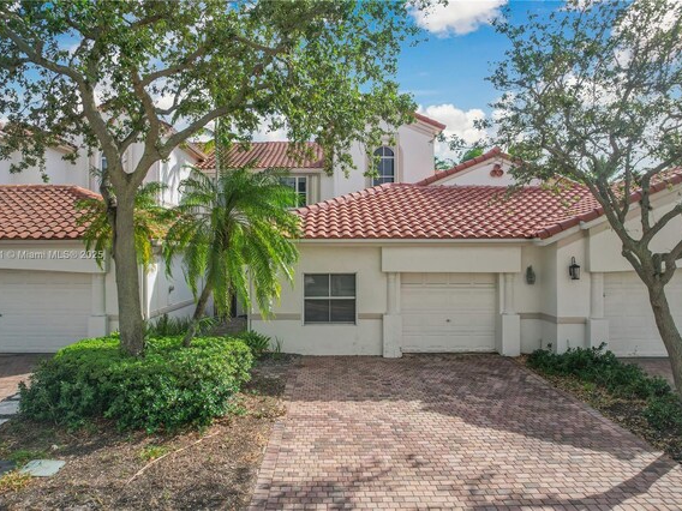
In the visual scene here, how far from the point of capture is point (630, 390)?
8.87 m

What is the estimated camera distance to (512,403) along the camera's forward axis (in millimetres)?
8518

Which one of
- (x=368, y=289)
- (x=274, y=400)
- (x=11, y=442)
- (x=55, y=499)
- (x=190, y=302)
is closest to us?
(x=55, y=499)

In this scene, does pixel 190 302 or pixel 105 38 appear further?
pixel 190 302

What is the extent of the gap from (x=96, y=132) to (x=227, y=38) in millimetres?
2856

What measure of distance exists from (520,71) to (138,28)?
6.51m

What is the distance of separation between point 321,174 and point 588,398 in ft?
48.9

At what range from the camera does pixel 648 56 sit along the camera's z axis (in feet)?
25.2

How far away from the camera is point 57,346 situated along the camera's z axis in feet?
41.1

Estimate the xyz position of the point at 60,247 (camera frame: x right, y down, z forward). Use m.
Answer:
(-7.28, -0.20, 12.12)

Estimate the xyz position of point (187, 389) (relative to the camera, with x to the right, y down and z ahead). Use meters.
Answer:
(-2.30, 2.01, 7.05)

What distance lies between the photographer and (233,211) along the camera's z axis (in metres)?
8.98

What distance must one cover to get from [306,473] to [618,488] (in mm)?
3620

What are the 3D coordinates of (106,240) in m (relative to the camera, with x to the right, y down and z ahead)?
(-4.83, -0.31, 9.63)

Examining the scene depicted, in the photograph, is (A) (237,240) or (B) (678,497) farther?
(A) (237,240)

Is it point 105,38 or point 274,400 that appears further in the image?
point 274,400

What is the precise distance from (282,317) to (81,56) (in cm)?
709

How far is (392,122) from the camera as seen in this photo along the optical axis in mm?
8985

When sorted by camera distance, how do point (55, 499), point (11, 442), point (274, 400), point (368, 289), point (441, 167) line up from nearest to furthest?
point (55, 499) < point (11, 442) < point (274, 400) < point (368, 289) < point (441, 167)

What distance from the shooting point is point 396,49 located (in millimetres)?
8580

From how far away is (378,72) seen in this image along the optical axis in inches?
344

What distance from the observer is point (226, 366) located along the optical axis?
760 cm

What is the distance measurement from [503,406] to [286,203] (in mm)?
5424
